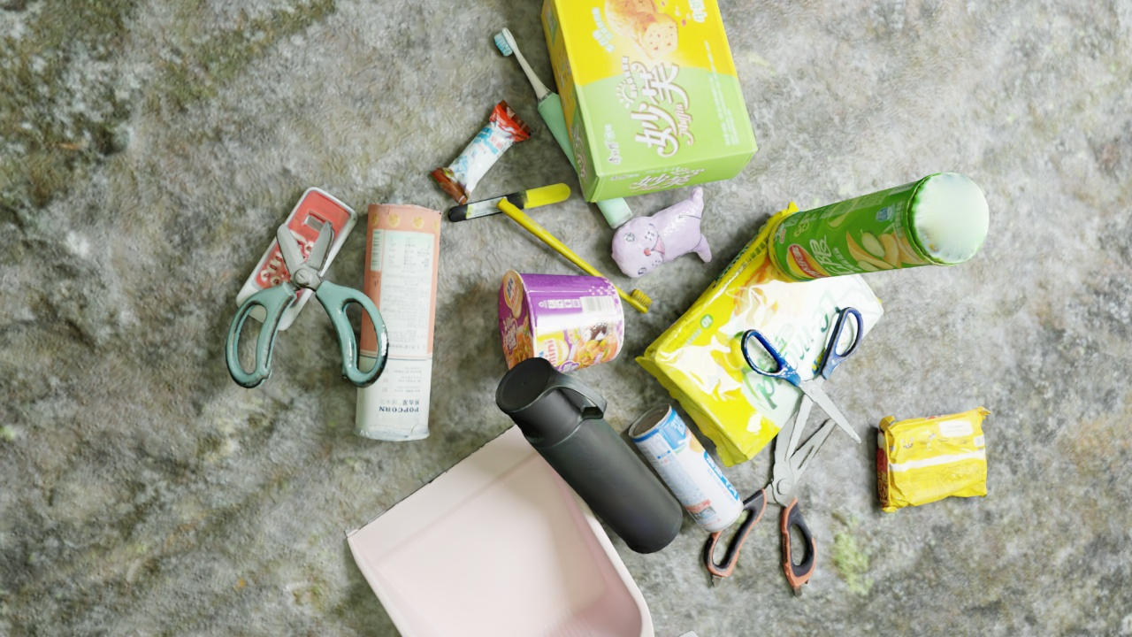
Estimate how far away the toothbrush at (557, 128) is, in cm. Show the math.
Edge pixels: (502, 29), (623, 222)
Actual size parallel to the image plane ≈ 22.6 cm
Size in pixels = sqrt((623 - 502)^2 + (222 - 29)^2) = 228 px
Focal length ≈ 810 px
Distance from the camera = focal length * actual size / size in pixels = 810 * 22.6 / 228 = 80.3 cm
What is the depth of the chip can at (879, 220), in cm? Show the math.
Edge pixels: (769, 238), (989, 214)
Actual size parallel to the image plane ≈ 19.2 cm
Size in pixels = sqrt((989 - 769)^2 + (238 - 214)^2) = 221 px
Distance from the camera = focal length * actual size / size in pixels = 810 * 19.2 / 221 = 70.4 cm
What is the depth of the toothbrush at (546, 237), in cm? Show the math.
Edge pixels: (500, 200), (648, 307)
Actual size parallel to the image plane ≈ 18.4 cm
Size in pixels = sqrt((648 - 500)^2 + (307 - 200)^2) = 183 px
Distance from the camera = focal length * actual size / size in pixels = 810 * 18.4 / 183 = 81.4 cm
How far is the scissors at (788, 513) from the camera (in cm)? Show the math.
Edge pixels: (822, 423), (799, 594)
Actual size parallel to the image plane ≈ 18.7 cm
Size in pixels = sqrt((822 - 799)^2 + (594 - 423)^2) = 173 px
Distance from the camera = focal length * actual size / size in pixels = 810 * 18.7 / 173 = 87.6 cm
